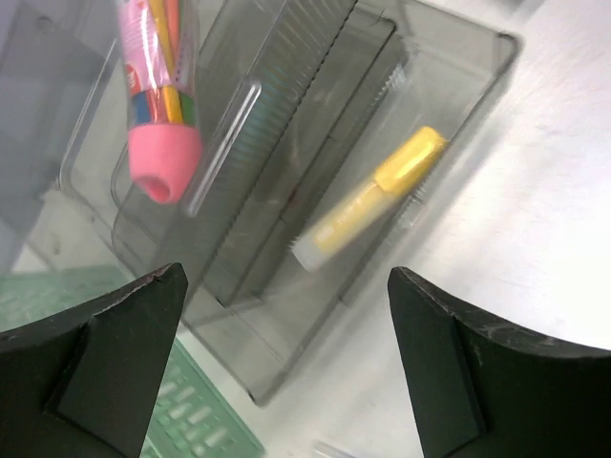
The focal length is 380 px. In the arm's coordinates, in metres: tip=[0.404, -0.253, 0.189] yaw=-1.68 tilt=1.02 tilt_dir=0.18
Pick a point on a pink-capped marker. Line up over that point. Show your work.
Pink-capped marker: pixel (158, 105)
Going straight down, the gripper lands at: (379, 267)
Gap right in the picture ≈ -0.085 m
Gap up in the picture ≈ 0.089 m
Picture right, in the arm's axes = (cos(yaw), sin(yaw)) = (cos(-1.68), sin(-1.68)) = (-0.109, -0.994)
Picture up, in the arm's axes = (-sin(yaw), cos(yaw)) = (0.994, -0.109)
Move = gap right × picture right + gap up × picture up = -0.085 × (-0.109, -0.994) + 0.089 × (0.994, -0.109) = (0.098, 0.075) m
Target = tip + move = (0.404, -0.253) + (0.098, 0.075) = (0.502, -0.178) m
Distance to move = √(0.098² + 0.075²) = 0.123 m
Lined up already (within 0.02 m)? 0.123 ≥ 0.02, so no
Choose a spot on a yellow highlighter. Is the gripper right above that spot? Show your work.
Yellow highlighter: pixel (372, 200)
Going straight down, the gripper lands at: (379, 267)
Gap right in the picture ≈ 0.014 m
Gap up in the picture ≈ 0.042 m
Picture right, in the arm's axes = (cos(yaw), sin(yaw)) = (cos(-1.68), sin(-1.68)) = (-0.109, -0.994)
Picture up, in the arm's axes = (-sin(yaw), cos(yaw)) = (0.994, -0.109)
Move = gap right × picture right + gap up × picture up = 0.014 × (-0.109, -0.994) + 0.042 × (0.994, -0.109) = (0.040, -0.018) m
Target = tip + move = (0.404, -0.253) + (0.040, -0.018) = (0.444, -0.271) m
Distance to move = √(0.040² + (-0.018)²) = 0.044 m
Lined up (within 0.02 m)? 0.044 ≥ 0.02, so no
